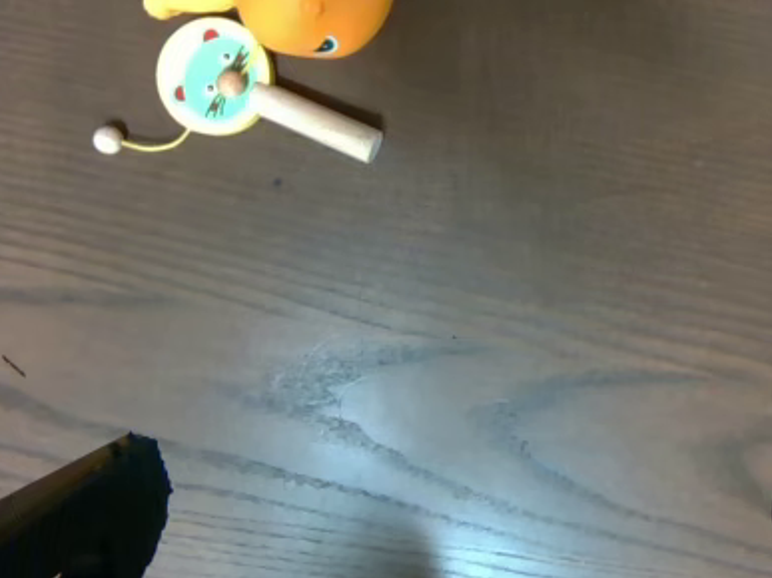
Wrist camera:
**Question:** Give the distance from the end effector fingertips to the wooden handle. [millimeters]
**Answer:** approx 215 mm

